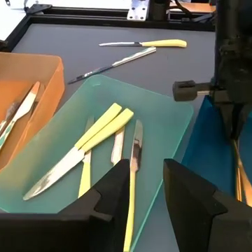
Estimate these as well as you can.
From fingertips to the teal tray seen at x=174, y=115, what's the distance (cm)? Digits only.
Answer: 31.7
